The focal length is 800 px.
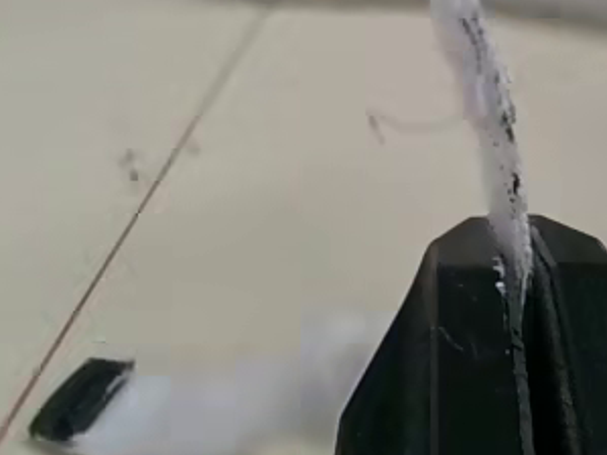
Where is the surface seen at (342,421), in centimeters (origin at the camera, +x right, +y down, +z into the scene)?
(0.3, 1.5, 6.5)

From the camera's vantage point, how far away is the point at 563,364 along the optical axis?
64 mm

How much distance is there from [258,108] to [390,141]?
5.8cm

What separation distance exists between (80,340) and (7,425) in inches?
1.10

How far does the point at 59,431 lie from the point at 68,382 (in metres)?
0.01

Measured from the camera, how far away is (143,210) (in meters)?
0.27

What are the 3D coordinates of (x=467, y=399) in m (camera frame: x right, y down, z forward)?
(0.013, 0.013, 0.062)

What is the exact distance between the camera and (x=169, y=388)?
0.21m

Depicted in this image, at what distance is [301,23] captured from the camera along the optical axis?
340 mm

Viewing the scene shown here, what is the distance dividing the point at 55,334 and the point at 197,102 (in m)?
0.11

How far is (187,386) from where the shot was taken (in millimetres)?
212

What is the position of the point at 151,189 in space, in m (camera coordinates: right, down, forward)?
(-0.050, -0.013, 0.279)

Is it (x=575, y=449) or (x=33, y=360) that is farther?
(x=33, y=360)

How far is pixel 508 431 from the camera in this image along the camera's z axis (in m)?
0.06

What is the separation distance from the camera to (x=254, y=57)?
327 millimetres

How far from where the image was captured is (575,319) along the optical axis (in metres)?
0.07

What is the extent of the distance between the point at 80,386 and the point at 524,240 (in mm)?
167

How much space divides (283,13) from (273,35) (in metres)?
0.02

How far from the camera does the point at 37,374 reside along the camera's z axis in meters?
0.23
